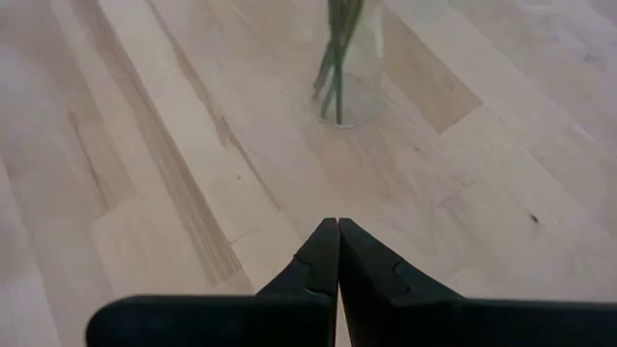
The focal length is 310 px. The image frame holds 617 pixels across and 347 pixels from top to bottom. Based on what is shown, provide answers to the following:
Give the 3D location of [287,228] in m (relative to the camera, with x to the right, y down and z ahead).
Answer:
(-0.017, 0.041, 0.241)

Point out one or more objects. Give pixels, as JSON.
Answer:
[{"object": "clear glass vase", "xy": [349, 67]}]

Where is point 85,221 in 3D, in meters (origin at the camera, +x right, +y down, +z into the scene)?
(-0.184, 0.037, 0.253)

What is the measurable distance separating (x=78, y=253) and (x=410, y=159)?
10.83 inches

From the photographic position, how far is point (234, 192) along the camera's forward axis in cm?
25.2

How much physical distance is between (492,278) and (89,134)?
0.35 meters

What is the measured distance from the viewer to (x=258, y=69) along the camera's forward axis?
0.935ft

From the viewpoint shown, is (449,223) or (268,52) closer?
(449,223)

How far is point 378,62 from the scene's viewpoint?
279 mm

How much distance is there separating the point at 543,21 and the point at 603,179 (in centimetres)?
15.0

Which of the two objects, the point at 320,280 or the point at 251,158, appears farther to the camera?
the point at 251,158

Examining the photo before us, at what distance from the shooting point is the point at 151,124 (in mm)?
276

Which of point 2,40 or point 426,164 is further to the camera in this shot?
point 2,40

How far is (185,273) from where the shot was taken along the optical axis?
23.6 cm

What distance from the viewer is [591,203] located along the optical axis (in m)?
0.23

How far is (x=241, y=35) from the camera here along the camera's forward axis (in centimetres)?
29.8

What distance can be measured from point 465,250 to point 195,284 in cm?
20.2

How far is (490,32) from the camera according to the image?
280mm
